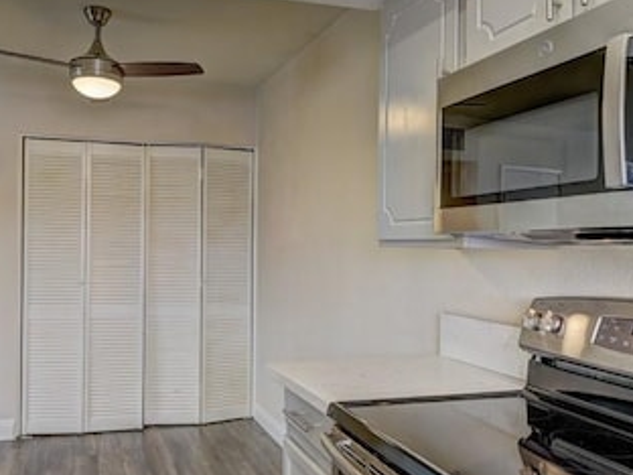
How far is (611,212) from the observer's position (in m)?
1.23

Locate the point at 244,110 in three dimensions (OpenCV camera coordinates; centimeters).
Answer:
(-55, -95, 485)

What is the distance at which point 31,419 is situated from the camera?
424cm

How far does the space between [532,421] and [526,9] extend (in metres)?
0.97

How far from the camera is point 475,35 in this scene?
1757 mm

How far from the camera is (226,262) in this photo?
4.77 metres

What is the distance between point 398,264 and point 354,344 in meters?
0.62

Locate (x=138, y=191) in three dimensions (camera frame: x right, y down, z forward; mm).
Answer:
(-1275, -326, 4537)

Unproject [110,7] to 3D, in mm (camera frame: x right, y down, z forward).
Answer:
(-1032, -1148, 3168)

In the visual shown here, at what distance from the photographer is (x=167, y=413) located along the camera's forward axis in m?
4.62

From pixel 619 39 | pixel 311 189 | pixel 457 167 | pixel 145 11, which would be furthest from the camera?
pixel 311 189

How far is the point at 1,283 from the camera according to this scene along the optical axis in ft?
13.7

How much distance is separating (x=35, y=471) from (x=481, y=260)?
285 cm

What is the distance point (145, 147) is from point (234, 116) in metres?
0.71

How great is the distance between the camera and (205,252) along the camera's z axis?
471cm

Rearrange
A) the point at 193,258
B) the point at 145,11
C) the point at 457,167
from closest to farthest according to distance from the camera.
the point at 457,167 < the point at 145,11 < the point at 193,258

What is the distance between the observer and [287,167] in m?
4.26

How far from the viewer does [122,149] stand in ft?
14.8

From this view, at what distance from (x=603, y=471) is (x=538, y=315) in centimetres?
57

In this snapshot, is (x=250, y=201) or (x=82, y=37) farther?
(x=250, y=201)

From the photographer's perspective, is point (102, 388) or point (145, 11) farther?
point (102, 388)

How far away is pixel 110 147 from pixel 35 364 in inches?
62.6

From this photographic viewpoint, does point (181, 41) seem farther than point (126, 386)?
No
